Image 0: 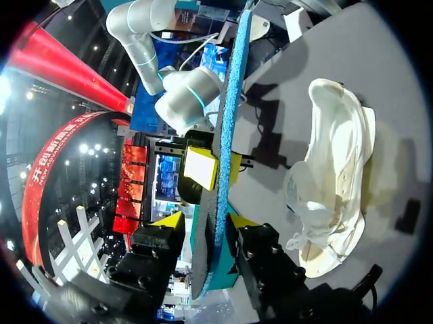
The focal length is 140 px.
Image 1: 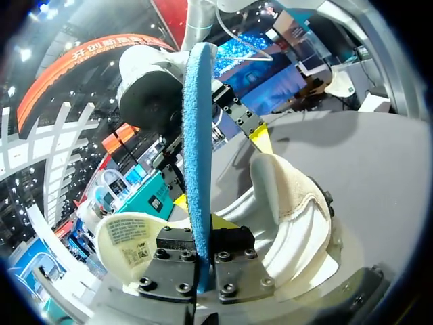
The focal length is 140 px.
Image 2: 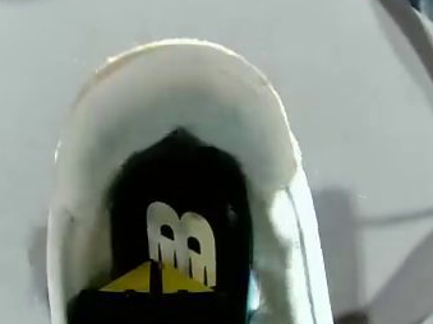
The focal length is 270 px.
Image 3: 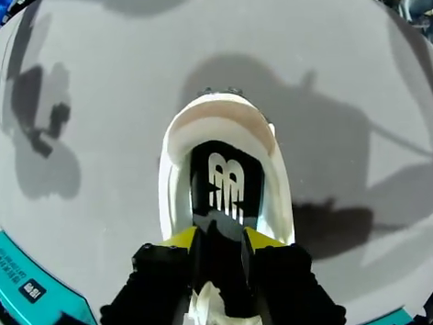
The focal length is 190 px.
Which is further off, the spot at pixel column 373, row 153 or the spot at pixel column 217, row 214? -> spot at pixel column 373, row 153
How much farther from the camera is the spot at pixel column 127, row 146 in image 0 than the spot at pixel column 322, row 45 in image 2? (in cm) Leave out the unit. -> 540.7
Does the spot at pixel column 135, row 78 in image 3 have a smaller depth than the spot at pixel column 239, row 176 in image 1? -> yes
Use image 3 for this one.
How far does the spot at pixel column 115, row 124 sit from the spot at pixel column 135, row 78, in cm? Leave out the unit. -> 5.5
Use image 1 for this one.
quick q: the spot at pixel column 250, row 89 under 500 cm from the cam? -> yes
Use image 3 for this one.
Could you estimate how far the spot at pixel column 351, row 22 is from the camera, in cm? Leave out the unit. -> 15.7
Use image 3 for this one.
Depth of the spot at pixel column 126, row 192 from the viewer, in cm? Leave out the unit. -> 20.4
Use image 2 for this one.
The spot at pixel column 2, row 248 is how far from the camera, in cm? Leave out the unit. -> 12.0
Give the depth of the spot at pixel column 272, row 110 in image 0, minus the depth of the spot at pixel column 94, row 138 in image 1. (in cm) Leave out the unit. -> -469.5
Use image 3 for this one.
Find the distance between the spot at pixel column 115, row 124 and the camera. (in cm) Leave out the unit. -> 19.5
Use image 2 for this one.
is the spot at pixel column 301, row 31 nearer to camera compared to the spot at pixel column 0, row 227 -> no
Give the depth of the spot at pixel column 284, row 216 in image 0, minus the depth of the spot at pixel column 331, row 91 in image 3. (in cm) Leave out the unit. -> 11.6
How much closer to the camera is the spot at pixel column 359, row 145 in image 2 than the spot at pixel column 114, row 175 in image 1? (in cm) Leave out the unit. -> 459.7
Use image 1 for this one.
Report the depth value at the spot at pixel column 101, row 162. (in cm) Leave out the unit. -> 539.8
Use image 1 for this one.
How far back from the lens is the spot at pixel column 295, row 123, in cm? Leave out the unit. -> 38.4
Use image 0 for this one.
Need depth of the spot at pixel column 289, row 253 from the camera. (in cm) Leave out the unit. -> 23.8
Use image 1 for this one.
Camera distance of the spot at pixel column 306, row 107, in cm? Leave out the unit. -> 238.2
